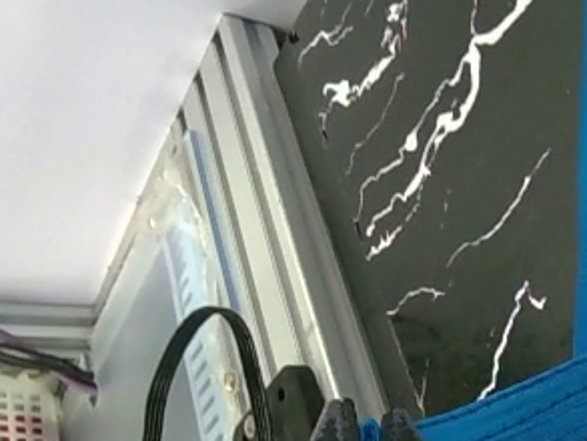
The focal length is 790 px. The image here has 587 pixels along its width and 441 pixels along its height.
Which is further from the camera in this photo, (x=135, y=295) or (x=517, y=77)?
(x=135, y=295)

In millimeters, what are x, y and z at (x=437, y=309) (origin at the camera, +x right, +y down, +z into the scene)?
(49, 30, 261)

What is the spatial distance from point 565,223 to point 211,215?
24.7 centimetres

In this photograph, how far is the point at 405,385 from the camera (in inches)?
10.72

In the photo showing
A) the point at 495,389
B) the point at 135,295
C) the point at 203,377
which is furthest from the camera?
the point at 135,295

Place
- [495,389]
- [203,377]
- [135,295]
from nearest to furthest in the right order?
1. [495,389]
2. [203,377]
3. [135,295]

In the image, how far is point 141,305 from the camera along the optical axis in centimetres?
52.2

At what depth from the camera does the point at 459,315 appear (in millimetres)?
251

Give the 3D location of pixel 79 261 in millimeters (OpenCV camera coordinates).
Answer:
(-152, 31, 582)

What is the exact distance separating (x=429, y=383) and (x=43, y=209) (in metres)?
0.349

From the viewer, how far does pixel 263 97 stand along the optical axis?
39.9 centimetres

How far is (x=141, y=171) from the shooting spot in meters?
0.526

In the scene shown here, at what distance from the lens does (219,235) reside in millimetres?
423

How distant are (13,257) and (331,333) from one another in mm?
324

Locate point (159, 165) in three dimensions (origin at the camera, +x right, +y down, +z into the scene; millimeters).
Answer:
(-83, -33, 515)

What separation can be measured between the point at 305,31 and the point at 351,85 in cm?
5.4

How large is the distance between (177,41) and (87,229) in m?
0.165

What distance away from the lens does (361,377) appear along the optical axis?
0.972 feet

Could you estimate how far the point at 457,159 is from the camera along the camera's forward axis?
26.2 cm

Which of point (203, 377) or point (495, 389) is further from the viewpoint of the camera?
point (203, 377)

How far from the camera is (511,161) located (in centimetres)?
23.9

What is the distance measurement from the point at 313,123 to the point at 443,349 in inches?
5.28
